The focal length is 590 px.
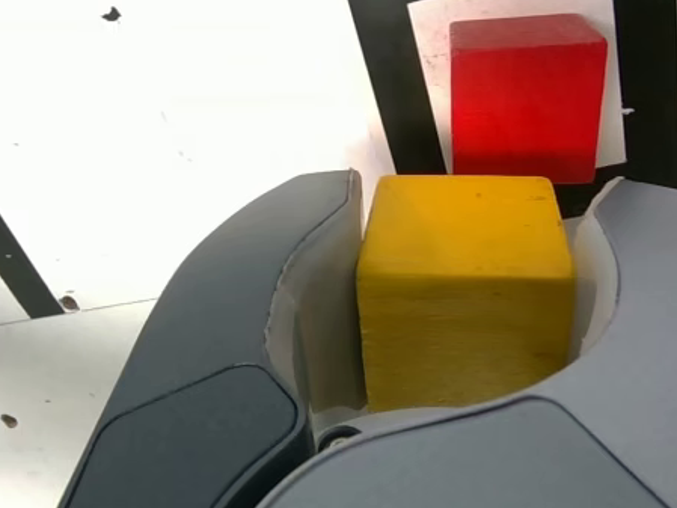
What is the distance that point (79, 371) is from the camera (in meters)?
0.301

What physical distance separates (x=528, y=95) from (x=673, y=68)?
66 mm

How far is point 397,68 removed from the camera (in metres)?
0.195

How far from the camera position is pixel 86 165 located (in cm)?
23.5

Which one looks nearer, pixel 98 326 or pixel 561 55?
pixel 561 55

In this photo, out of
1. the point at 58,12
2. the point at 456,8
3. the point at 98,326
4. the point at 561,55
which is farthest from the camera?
the point at 98,326

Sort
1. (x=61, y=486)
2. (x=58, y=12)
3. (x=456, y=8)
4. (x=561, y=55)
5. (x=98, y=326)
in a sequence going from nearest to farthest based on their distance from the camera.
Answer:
(x=561, y=55) → (x=456, y=8) → (x=58, y=12) → (x=98, y=326) → (x=61, y=486)

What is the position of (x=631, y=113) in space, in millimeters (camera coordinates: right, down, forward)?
(98, -47, 190)

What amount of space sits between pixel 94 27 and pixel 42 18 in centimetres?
1.9

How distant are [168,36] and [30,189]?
0.308ft

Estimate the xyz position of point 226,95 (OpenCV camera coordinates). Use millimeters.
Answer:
(-40, -57, 210)

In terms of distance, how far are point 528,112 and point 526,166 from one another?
16 mm

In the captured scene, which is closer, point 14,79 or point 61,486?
point 14,79

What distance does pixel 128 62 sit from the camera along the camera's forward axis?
0.686 feet

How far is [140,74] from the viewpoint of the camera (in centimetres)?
21.1

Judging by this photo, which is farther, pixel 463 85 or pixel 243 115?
pixel 243 115

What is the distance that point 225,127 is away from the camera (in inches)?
8.52

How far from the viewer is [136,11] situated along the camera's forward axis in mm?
199

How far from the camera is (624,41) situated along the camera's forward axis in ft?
0.586

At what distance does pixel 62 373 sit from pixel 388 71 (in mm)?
225

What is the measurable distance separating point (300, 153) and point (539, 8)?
0.094 meters

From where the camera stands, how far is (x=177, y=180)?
0.760 ft

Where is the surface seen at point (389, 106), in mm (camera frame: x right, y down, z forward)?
(18, -51, 202)
